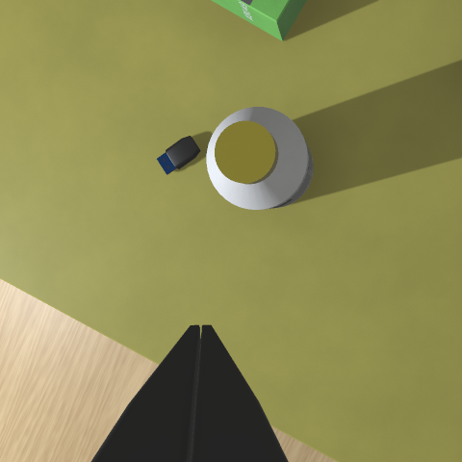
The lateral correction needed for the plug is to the left.
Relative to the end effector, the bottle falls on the right.
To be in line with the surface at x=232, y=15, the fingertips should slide 14 millimetres right.
